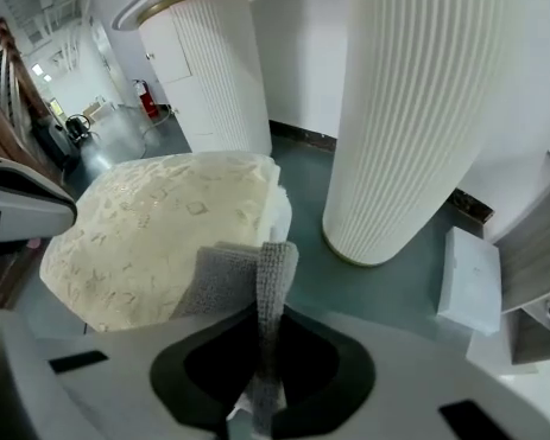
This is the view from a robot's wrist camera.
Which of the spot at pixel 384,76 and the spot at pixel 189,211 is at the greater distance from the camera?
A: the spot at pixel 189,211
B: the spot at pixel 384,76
B

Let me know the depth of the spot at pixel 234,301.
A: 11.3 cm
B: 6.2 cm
A

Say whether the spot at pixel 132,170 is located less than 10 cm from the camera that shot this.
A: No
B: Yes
A

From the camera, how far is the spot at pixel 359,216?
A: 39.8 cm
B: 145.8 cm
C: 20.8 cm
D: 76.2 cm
A

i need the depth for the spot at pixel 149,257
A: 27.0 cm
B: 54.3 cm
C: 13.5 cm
C

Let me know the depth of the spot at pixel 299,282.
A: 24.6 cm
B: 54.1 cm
B

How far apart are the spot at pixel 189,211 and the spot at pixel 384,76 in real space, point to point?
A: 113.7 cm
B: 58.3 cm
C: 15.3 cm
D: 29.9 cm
D

